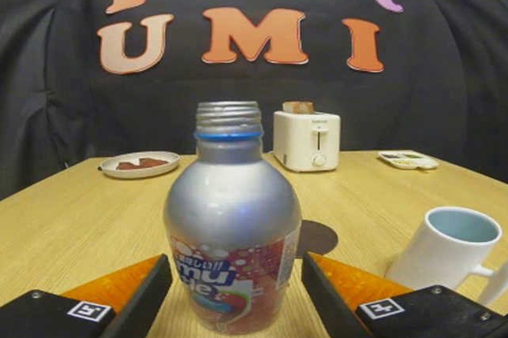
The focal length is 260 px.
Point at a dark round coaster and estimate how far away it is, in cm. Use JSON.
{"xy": [319, 237], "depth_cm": 26.7}
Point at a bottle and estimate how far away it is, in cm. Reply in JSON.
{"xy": [232, 223], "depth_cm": 10.5}
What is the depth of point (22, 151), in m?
0.633
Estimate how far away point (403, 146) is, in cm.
74.5
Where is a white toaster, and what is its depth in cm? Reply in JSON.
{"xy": [306, 140], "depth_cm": 51.2}
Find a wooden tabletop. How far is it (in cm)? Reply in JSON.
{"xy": [64, 231], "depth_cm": 29.0}
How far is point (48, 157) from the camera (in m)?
0.720
